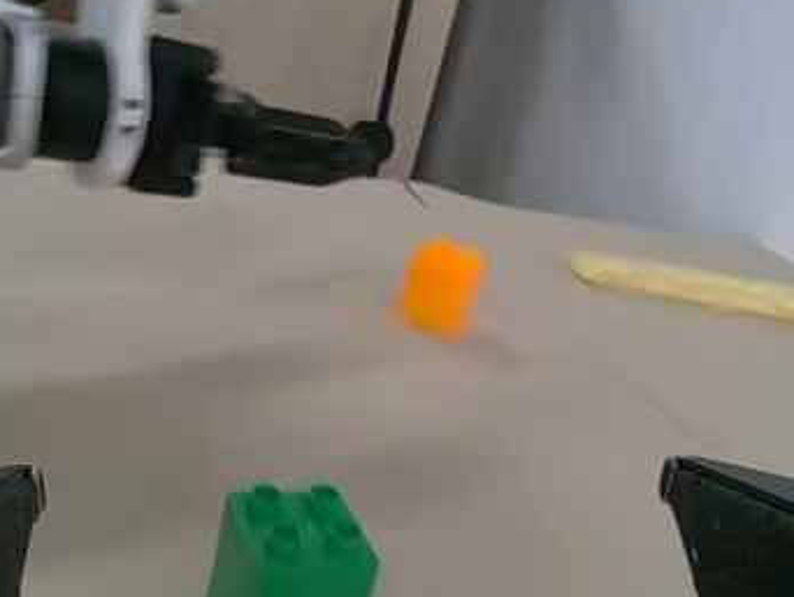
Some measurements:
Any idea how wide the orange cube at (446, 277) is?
Approximately 1.4 in
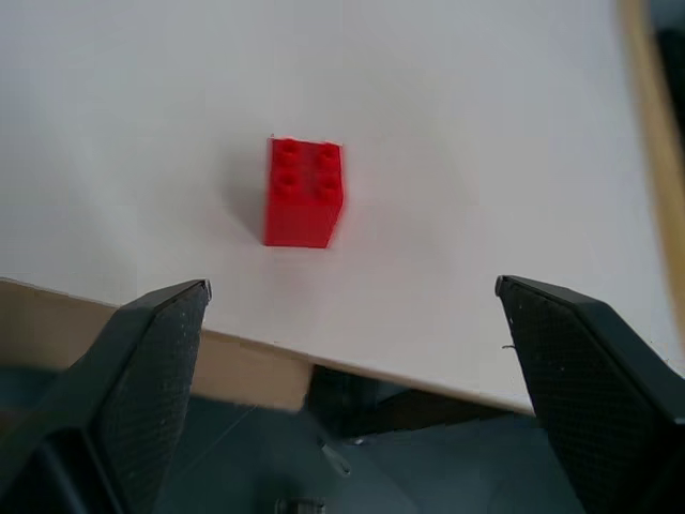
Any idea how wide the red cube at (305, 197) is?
Approximately 1.0 in
